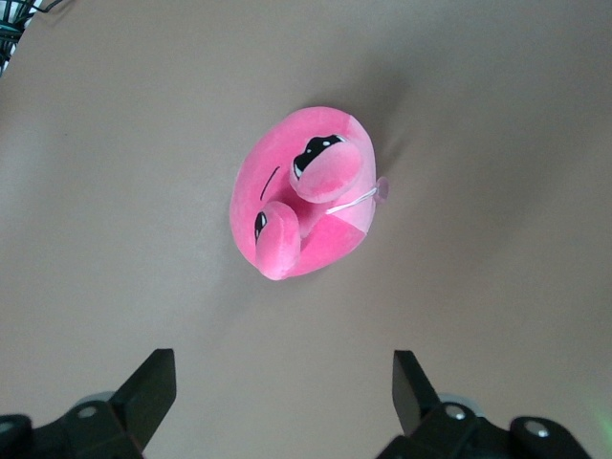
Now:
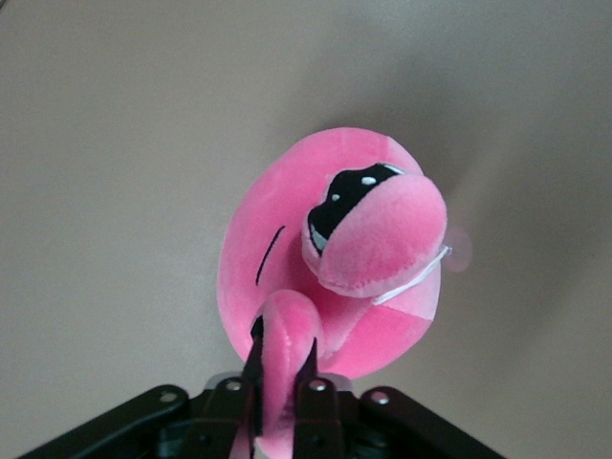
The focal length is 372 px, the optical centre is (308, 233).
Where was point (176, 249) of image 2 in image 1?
[198, 181]
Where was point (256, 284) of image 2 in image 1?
[260, 199]
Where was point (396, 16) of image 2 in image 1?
[369, 26]
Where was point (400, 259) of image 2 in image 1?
[335, 182]
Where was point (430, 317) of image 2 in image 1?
[363, 230]
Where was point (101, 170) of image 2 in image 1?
[147, 119]
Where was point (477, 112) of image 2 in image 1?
[420, 102]
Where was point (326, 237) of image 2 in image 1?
[302, 170]
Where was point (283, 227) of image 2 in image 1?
[278, 167]
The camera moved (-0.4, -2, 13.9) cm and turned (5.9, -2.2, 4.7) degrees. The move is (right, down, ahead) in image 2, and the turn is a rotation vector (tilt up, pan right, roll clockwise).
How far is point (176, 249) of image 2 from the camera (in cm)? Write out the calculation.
In image 1: (198, 181)
Lens distortion: small
With the camera's turn undone = (198, 181) rotated by (-5.9, 2.2, -4.7) degrees = (212, 228)
Shift in x = 212 - 176 = 36 px
Pixels from centre = 212 - 308 = -96 px
Depth = (focal length * move right - pixels from centre * move ahead) / shift = (372 * (-0.4) - (-96) * 13.9) / 36 = (-148.8 - (-1334.4)) / 36 = 1185.6 / 36 = 32.9 cm
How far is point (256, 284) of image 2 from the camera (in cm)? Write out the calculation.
In image 1: (260, 199)
Lens distortion: small
With the camera's turn undone = (260, 199) rotated by (-5.9, 2.2, -4.7) degrees = (274, 241)
Shift in y = 241 - 284 = -43 px
Pixels from centre = 241 - 233 = 8 px
Depth = (focal length * move down - pixels from centre * move ahead) / shift = (372 * (-2) - 8 * 13.9) / (-43) = (-744 - 111.2) / (-43) = -855.2 / (-43) = 19.9 cm
